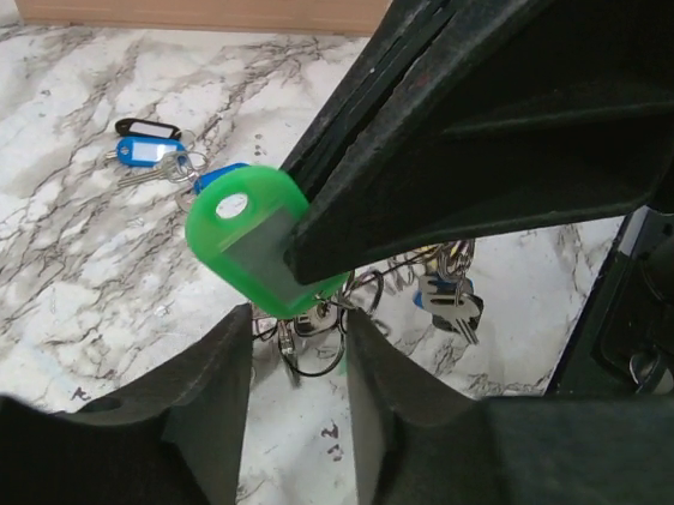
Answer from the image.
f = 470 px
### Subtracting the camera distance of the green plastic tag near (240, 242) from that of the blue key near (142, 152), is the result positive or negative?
positive

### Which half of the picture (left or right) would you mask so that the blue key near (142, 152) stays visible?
right

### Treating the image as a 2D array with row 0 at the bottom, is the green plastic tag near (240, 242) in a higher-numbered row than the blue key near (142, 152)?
no

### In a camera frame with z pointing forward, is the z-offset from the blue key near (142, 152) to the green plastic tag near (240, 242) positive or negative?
negative

